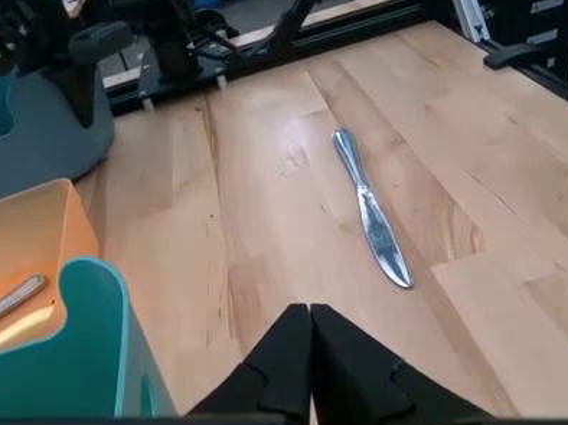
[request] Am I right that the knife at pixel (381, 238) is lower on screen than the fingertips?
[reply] No.
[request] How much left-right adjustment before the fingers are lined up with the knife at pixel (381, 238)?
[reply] Approximately 3.0 in to the right.
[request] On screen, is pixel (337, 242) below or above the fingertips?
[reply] In the photo, pixel (337, 242) is above the fingertips.
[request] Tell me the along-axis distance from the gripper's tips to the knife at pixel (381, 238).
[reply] 9.5 in along the approach axis.
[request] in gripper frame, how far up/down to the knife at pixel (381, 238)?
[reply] Go 2.3 in down.
